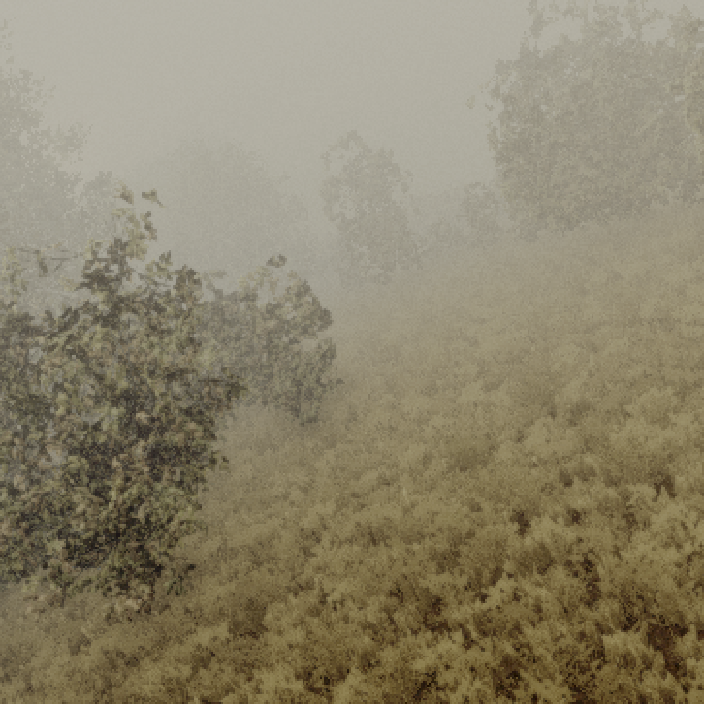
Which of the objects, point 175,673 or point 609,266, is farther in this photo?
point 609,266

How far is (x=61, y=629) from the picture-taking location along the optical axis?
9.52 metres

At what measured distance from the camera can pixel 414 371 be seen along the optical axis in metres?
15.2

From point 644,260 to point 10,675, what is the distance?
15656 millimetres

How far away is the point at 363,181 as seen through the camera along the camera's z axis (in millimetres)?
29400

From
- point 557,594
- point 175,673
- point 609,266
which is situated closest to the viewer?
point 557,594

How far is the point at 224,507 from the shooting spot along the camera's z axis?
11764 millimetres

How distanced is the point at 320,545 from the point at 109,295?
4.67 m

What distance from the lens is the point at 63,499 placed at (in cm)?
796

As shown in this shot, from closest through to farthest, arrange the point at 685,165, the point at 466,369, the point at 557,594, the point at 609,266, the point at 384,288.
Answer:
the point at 557,594 → the point at 466,369 → the point at 609,266 → the point at 685,165 → the point at 384,288

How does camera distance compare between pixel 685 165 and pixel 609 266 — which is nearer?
pixel 609 266

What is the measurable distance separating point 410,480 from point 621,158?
1399 centimetres

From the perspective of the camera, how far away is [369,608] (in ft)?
23.1

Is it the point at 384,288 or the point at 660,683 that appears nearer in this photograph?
the point at 660,683

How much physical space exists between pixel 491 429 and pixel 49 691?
25.2 feet

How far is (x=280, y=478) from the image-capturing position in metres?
12.0

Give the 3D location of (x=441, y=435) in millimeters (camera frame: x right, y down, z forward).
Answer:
(1541, 1500, 11164)

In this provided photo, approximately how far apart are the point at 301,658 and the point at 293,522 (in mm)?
3041

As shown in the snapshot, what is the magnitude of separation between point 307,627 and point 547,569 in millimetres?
2838

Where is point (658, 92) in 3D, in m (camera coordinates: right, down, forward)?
(8.26, -7.06, 17.90)

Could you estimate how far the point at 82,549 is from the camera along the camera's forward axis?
25.4 ft
